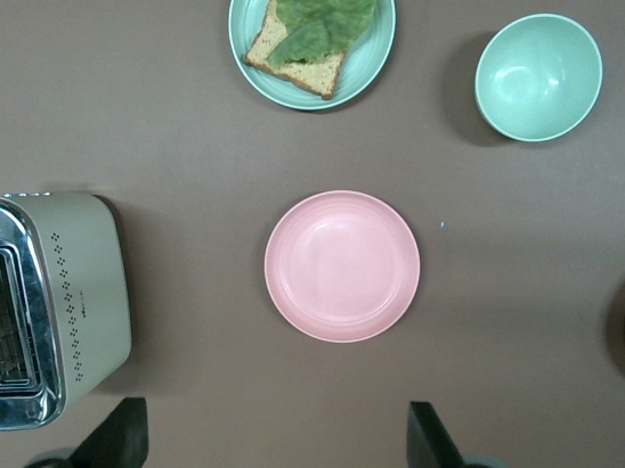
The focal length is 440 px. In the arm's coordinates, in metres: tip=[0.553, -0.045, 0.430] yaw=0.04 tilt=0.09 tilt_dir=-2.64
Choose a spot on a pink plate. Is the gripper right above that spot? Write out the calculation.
Pink plate: pixel (341, 265)
Going straight down, the gripper lands at: (325, 263)
Gap right in the picture: about 0.022 m
Gap up in the picture: about -0.004 m
Picture right, in the arm's axes = (cos(yaw), sin(yaw)) = (cos(0.04), sin(0.04)) = (0.999, 0.040)
Picture up, in the arm's axes = (-sin(yaw), cos(yaw)) = (-0.040, 0.999)
Move = gap right * picture right + gap up * picture up = 0.022 * (0.999, 0.040) + (-0.004) * (-0.040, 0.999) = (0.022, -0.003) m
Target = tip + move = (0.553, -0.045) + (0.022, -0.003) = (0.575, -0.048) m
Length of the move = sqrt(0.022^2 + (-0.003)^2) = 0.022 m
Lined up (within 0.02 m)? 0.022 >= 0.02, so no
